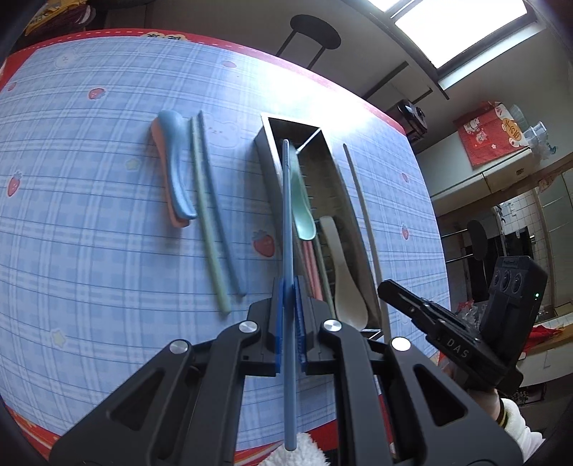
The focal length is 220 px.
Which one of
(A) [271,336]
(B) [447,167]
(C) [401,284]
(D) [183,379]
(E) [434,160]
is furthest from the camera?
(E) [434,160]

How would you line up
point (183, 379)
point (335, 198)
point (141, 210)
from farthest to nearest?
point (335, 198) → point (141, 210) → point (183, 379)

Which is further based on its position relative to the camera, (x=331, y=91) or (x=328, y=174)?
(x=331, y=91)

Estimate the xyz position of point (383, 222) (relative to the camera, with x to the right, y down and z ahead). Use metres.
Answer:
(0.168, -0.014, 0.358)

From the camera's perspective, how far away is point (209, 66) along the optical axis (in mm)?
272

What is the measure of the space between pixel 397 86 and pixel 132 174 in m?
1.60

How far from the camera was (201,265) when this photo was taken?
0.19m

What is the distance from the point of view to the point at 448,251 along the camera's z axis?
218.4 centimetres

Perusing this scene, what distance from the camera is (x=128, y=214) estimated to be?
169 mm

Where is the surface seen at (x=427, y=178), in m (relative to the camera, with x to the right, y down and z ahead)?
(1.219, -0.448, 1.606)

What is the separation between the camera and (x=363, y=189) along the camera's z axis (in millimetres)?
356

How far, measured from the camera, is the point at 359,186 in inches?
13.27

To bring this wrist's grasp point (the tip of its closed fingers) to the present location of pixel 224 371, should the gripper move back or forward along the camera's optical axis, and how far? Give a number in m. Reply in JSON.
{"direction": "back", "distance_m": 0.076}

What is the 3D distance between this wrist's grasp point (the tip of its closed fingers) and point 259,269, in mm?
95

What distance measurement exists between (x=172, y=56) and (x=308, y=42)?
94.2 centimetres

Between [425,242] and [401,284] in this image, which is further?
[425,242]

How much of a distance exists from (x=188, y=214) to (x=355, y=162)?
0.992ft

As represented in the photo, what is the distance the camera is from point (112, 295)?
141mm

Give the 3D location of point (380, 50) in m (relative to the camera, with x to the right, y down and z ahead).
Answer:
(0.540, -1.037, 0.872)

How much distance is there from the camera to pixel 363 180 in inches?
14.33

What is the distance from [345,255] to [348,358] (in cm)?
20.8

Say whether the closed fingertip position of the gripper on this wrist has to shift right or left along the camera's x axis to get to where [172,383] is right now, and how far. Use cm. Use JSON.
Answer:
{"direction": "left", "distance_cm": 3.3}

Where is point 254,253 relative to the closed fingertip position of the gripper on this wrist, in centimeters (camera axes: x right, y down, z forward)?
(-3.2, -1.1, 9.4)

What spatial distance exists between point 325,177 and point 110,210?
257 millimetres

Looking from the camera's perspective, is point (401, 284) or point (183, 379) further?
point (401, 284)

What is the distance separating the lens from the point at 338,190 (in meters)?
0.27

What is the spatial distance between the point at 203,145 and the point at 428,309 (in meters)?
0.28
